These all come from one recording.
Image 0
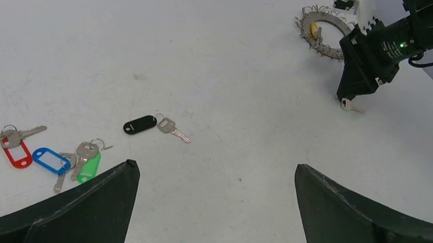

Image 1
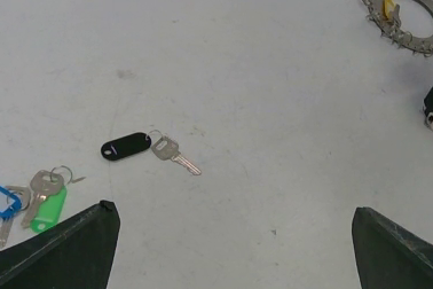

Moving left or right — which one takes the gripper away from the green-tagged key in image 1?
right
